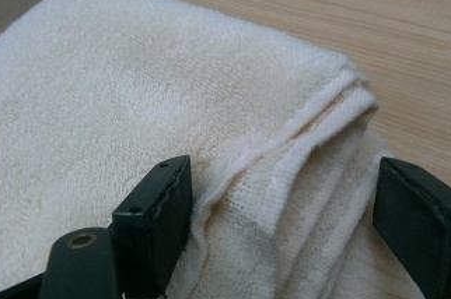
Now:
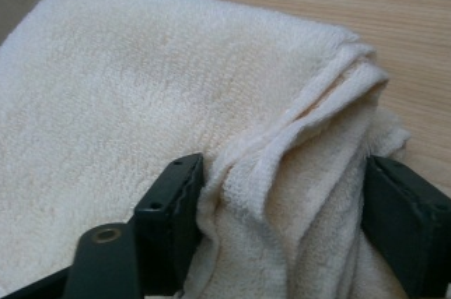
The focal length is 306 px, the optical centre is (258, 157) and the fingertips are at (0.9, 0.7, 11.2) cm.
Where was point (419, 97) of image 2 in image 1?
[395, 121]
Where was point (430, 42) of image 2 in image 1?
[406, 73]
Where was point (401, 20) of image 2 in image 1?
[382, 50]
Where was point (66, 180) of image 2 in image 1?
[55, 173]
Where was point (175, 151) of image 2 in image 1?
[169, 151]
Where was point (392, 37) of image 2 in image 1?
[374, 64]
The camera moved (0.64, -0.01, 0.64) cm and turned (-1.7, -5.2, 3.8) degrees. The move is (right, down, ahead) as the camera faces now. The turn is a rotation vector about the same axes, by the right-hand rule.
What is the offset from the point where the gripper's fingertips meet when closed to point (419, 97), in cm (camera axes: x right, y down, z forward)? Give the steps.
Match in image 1: (395, 121)
Lens distortion: small
Corrected for the turn = (395, 121) rotated by (1.7, 5.2, -3.8) degrees = (427, 99)
Parallax in x = 427 - 419 = 8 px, too small to triangulate
Depth by eye: about 11.9 cm
Right of the camera = (x - centre x) * depth / focal length = (419 - 258) * 11.9 / 306 = 6.3 cm
Down from the camera = (y - centre y) * depth / focal length = (97 - 157) * 11.9 / 306 = -2.3 cm
From the fingertips = (right, down, depth) - fingertips = (6.3, -2.3, 11.9) - (0.9, 0.7, 11.2) = (5.4, -3.0, 0.7) cm
Would the fingertips close on that exact spot? no
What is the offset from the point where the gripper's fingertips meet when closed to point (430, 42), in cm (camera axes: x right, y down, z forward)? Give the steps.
Match in image 1: (406, 73)
Lens distortion: small
Corrected for the turn = (406, 73) rotated by (1.7, 5.2, -3.8) degrees = (437, 48)
Parallax in x = 437 - 430 = 7 px, too small to triangulate
Depth by eye: about 12.8 cm
Right of the camera = (x - centre x) * depth / focal length = (430 - 258) * 12.8 / 306 = 7.2 cm
Down from the camera = (y - centre y) * depth / focal length = (42 - 157) * 12.8 / 306 = -4.8 cm
From the fingertips = (right, down, depth) - fingertips = (7.2, -4.8, 12.8) - (0.9, 0.7, 11.2) = (6.3, -5.5, 1.6) cm
Would the fingertips close on that exact spot? no
